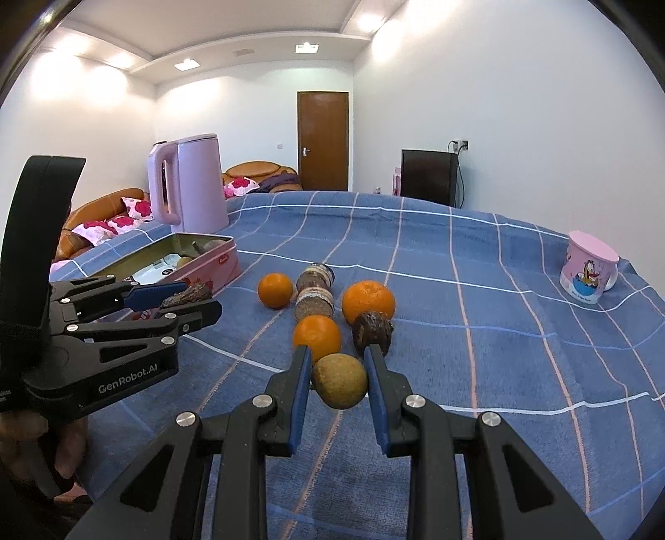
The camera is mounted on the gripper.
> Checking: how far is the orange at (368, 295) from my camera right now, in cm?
About 21.1 cm
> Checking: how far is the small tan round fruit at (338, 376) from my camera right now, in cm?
About 10.0 cm
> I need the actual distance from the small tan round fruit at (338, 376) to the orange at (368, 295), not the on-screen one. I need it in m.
About 0.118 m
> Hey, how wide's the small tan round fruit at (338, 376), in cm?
About 2.2 cm
